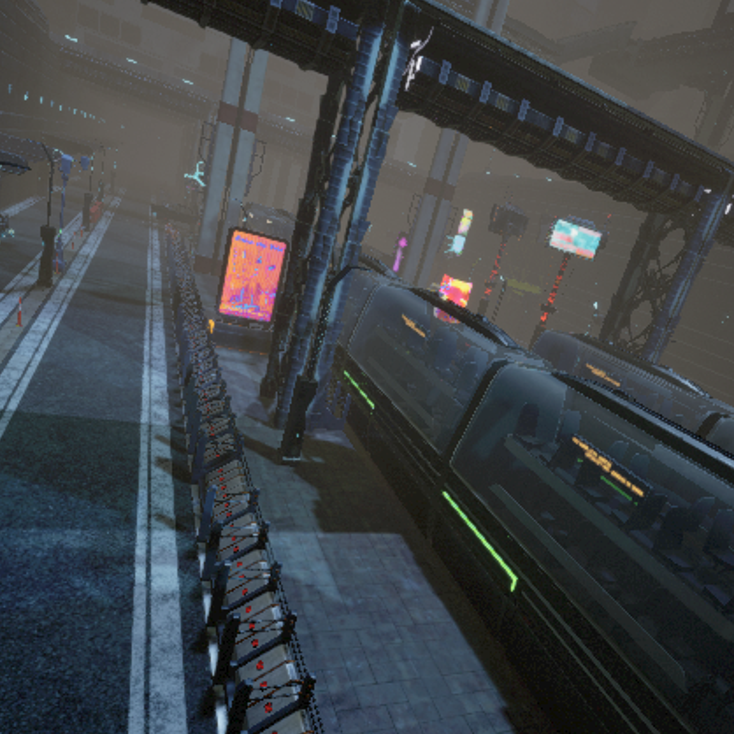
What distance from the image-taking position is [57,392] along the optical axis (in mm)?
16531

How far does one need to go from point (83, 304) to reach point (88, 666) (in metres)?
19.8

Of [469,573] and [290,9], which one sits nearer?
[469,573]

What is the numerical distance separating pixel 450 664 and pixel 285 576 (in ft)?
11.8

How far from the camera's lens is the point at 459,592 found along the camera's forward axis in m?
13.5

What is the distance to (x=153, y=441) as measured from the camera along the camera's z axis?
1512 centimetres

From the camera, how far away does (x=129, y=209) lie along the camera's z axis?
60.1m

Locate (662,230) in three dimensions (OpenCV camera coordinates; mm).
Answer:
(12425, -5611, 22843)

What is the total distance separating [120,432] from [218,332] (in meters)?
9.51

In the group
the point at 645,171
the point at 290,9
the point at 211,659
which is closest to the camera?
the point at 211,659

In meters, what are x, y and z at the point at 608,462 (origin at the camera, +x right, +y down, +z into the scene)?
(3.94, 1.57, 8.63)

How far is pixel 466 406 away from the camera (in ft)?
41.9

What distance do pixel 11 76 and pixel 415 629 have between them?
1723 inches

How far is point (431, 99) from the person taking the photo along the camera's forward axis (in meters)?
16.2

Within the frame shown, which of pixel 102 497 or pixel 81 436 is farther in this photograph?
pixel 81 436

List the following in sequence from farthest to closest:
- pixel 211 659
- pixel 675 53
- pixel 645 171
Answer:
pixel 675 53, pixel 645 171, pixel 211 659

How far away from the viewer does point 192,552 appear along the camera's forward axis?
11131 millimetres

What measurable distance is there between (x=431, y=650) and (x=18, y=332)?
1733 centimetres

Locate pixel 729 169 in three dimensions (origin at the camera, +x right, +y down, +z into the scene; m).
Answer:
(13.31, -7.16, 19.94)

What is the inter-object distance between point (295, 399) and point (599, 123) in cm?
1258

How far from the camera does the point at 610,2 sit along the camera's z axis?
229 ft

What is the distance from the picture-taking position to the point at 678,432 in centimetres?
856
